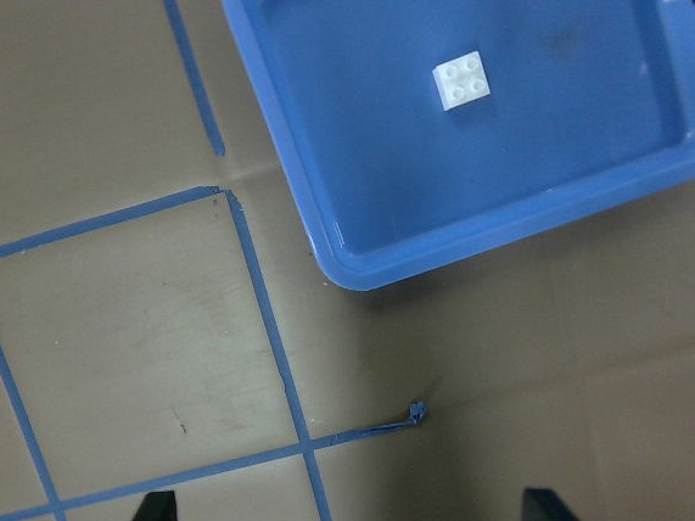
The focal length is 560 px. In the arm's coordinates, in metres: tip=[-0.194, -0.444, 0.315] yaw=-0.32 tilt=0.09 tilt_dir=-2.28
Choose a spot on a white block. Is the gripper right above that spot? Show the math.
White block: pixel (460, 78)
Spot straight below the gripper: (336, 290)
Offset right in the image ≈ 0.092 m
Offset up in the image ≈ 0.164 m
Image right, in the arm's axes = (cos(yaw), sin(yaw)) = (cos(-0.32), sin(-0.32)) = (0.949, -0.315)
Image up, in the arm's axes = (-sin(yaw), cos(yaw)) = (0.315, 0.949)
Move = offset right * image right + offset up * image up = 0.092 * (0.949, -0.315) + 0.164 * (0.315, 0.949) = (0.139, 0.127) m
Goal = tip + move = (-0.194, -0.444) + (0.139, 0.127) = (-0.055, -0.317) m
Distance to move = sqrt(0.139^2 + 0.127^2) = 0.188 m
Lined up (within 0.02 m)? 0.188 >= 0.02, so no
